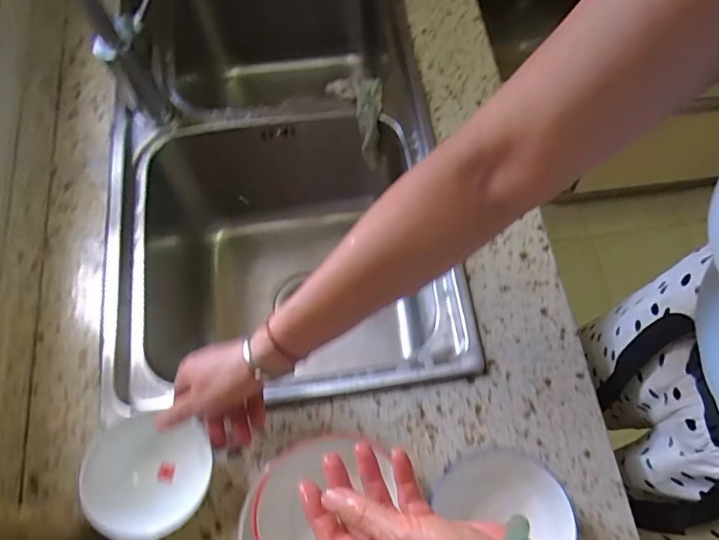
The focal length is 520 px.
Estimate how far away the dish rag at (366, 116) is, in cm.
70.9
